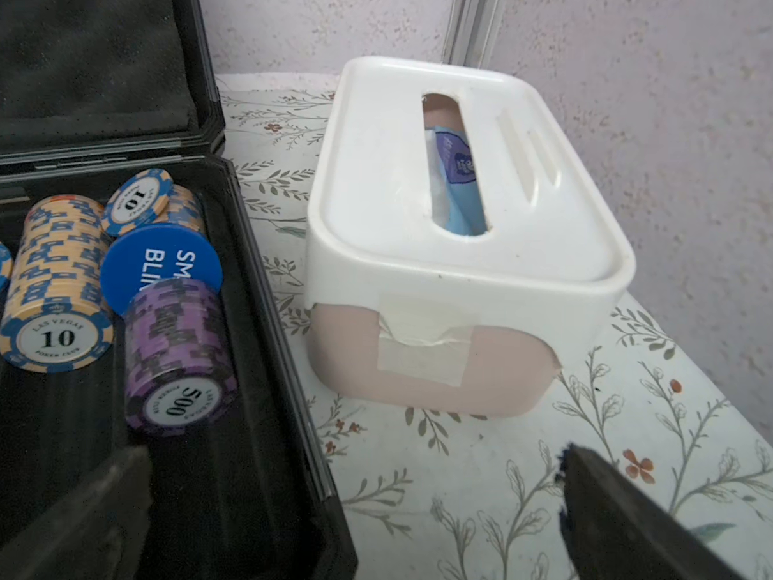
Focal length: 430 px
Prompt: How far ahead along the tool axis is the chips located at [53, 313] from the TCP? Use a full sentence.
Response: In the gripper's forward direction, the gap from the tips to the chips located at [53, 313] measures 0.076 m.

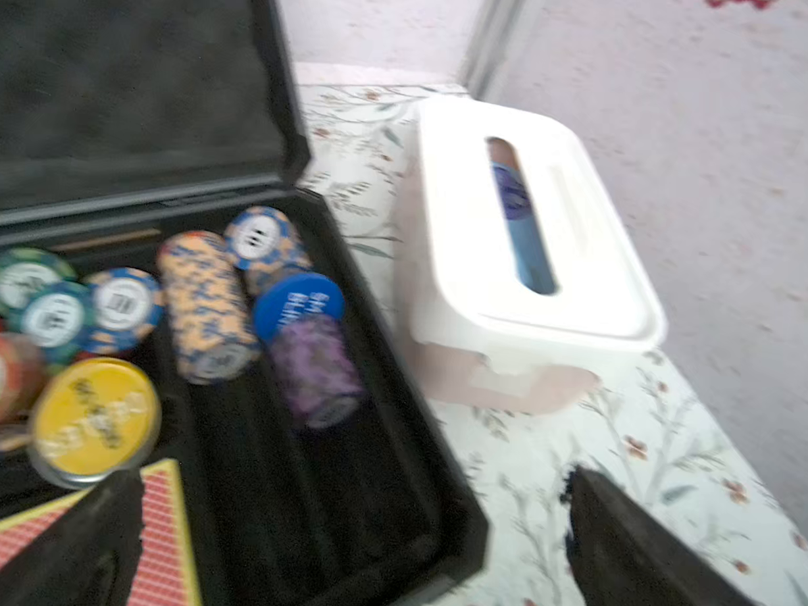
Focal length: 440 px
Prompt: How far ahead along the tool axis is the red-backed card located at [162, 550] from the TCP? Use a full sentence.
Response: In the gripper's forward direction, the gap from the tips to the red-backed card located at [162, 550] measures 0.045 m.

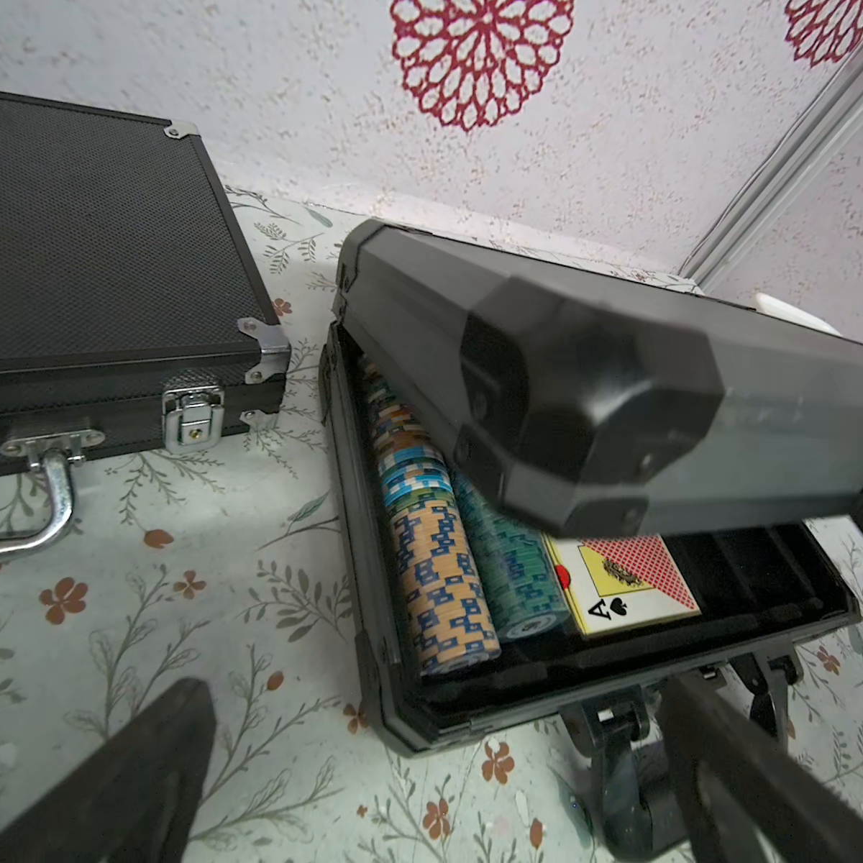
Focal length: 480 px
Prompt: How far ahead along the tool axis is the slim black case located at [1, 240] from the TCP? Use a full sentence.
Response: In the gripper's forward direction, the gap from the tips to the slim black case located at [1, 240] measures 0.162 m.

